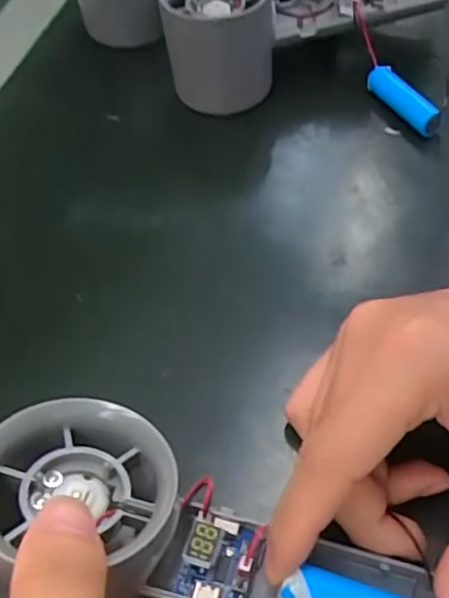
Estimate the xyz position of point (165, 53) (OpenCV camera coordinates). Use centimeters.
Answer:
(-3.1, -13.1, 38.0)

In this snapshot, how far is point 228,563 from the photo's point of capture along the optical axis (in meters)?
0.198

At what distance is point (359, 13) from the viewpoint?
0.364m

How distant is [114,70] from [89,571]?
0.316 meters

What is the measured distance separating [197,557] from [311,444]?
4.9cm

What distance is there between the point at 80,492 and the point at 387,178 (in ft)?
0.740

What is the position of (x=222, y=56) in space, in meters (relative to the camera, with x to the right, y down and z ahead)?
(0.000, -0.119, 0.346)

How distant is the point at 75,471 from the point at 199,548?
0.045 m

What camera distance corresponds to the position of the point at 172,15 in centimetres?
34.4

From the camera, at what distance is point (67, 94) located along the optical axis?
0.407m

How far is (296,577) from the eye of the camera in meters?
0.186

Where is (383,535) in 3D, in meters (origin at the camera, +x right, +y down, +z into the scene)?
(0.054, 0.080, 0.207)

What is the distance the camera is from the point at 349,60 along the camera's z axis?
1.238 feet

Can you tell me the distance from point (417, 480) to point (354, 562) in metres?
0.036

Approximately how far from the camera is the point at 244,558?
0.636ft

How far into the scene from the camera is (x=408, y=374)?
18.0 centimetres

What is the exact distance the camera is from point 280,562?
18.6cm
